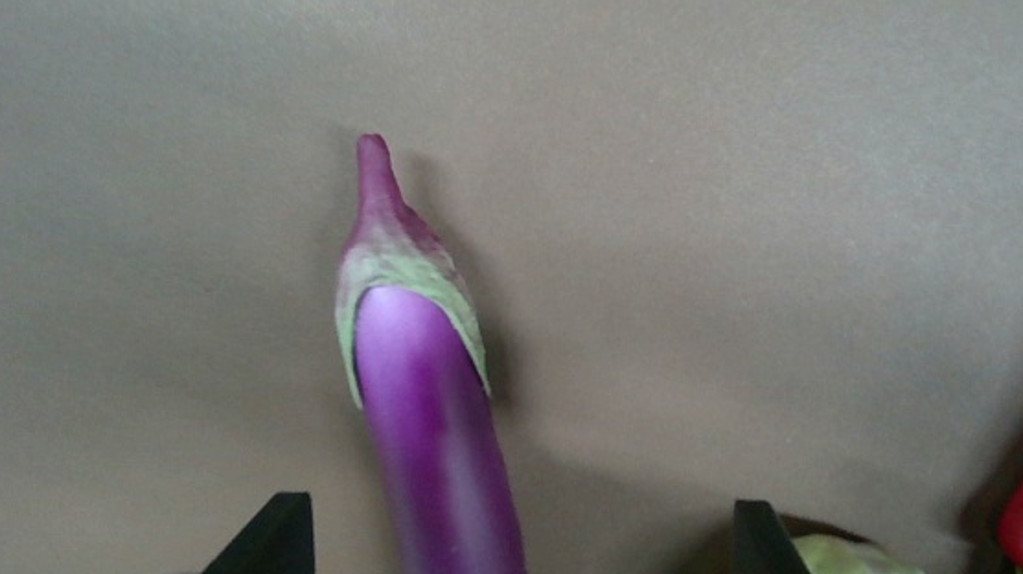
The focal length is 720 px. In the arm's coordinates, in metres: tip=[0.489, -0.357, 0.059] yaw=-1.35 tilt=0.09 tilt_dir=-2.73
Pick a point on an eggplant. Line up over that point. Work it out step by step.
Eggplant: pixel (435, 429)
Where the gripper would land: (533, 424)
Error right in the image ≈ -0.026 m
Error up in the image ≈ 0.014 m
Image right, in the arm's axes = (cos(yaw), sin(yaw)) = (cos(-1.35), sin(-1.35)) = (0.219, -0.976)
Image up, in the arm's axes = (-sin(yaw), cos(yaw)) = (0.976, 0.219)
Move = error right * image right + error up * image up = -0.026 * (0.219, -0.976) + 0.014 * (0.976, 0.219) = (0.008, 0.028) m
Target = tip + move = (0.489, -0.357) + (0.008, 0.028) = (0.497, -0.329) m
Distance to move = sqrt(0.008^2 + 0.028^2) = 0.029 m
Lined up before the move (within 0.02 m)? 0.029 >= 0.02, so no
